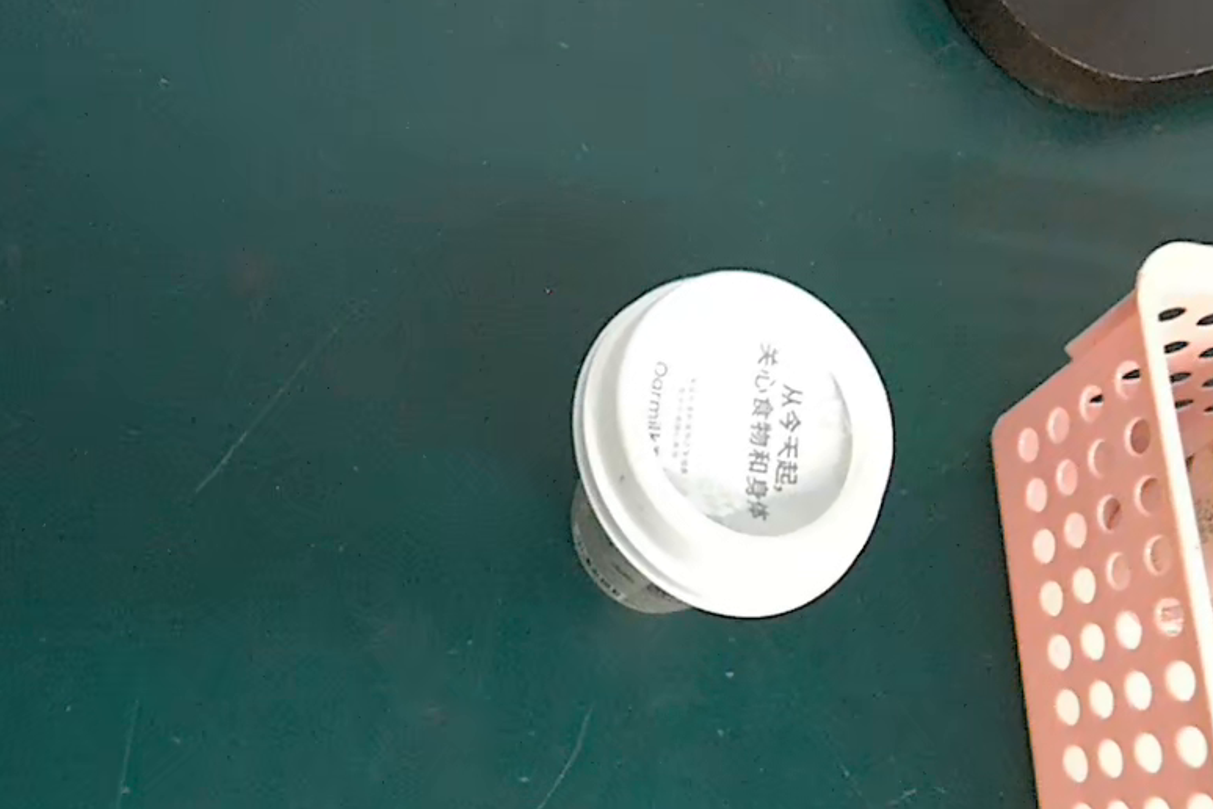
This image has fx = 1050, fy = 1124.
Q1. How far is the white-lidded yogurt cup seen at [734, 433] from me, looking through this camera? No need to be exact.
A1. Around 23 cm.

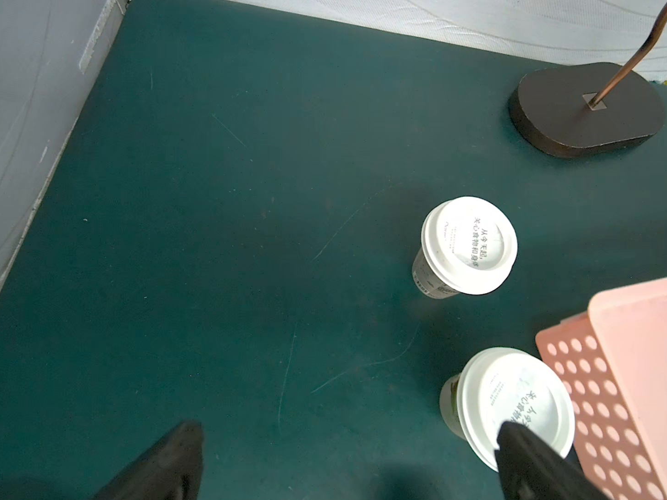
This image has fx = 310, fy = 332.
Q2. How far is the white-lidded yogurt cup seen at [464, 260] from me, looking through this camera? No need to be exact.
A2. Around 24 cm.

